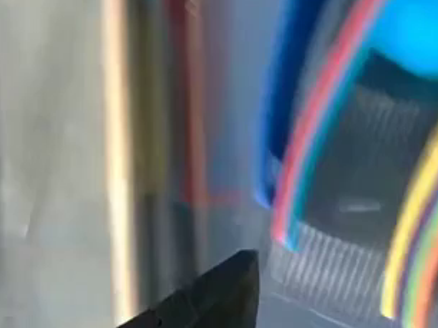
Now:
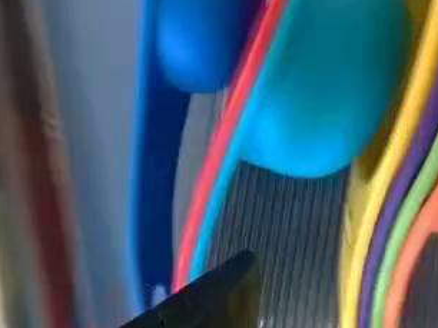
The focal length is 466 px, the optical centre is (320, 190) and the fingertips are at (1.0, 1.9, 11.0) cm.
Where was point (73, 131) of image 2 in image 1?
[212, 9]
